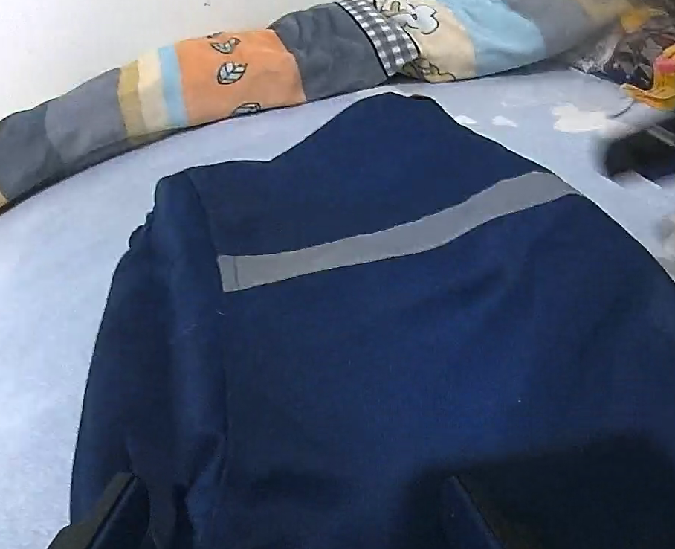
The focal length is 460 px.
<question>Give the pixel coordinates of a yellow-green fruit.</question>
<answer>not found</answer>
<question>Is there a navy garment in this image? (Y/N)</question>
<answer>Y</answer>
<question>camera to the spot at pixel (468, 332) distance pls
Use centimeters.</question>
<answer>16 centimetres</answer>
<question>From the spot at pixel (544, 253), how far is the spot at pixel (26, 389) in centimeters?</question>
<answer>29 centimetres</answer>
